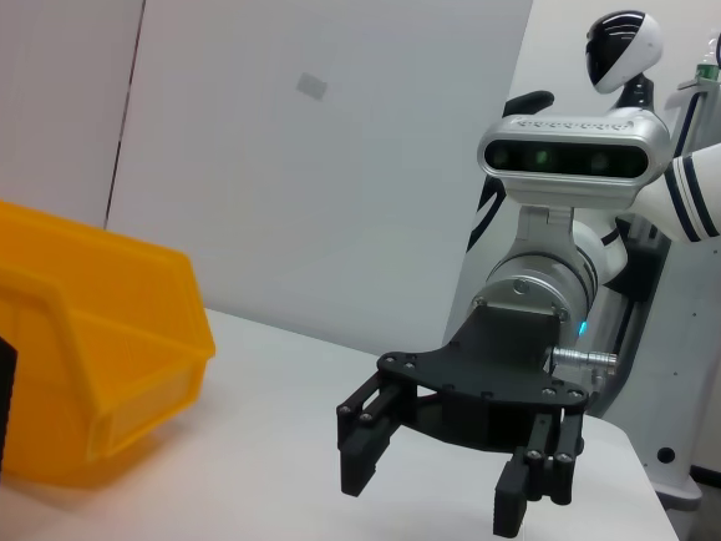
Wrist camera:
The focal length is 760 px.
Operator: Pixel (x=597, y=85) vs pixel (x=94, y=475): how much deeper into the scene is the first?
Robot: Roughly 152 cm farther from the camera.
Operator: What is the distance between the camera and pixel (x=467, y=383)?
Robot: The camera is 34 cm from pixel (x=467, y=383).
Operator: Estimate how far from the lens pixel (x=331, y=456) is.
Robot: It's 54 cm away.
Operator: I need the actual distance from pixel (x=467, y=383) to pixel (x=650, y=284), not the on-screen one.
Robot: Around 173 cm.
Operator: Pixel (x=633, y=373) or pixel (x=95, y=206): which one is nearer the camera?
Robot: Pixel (x=95, y=206) is closer.
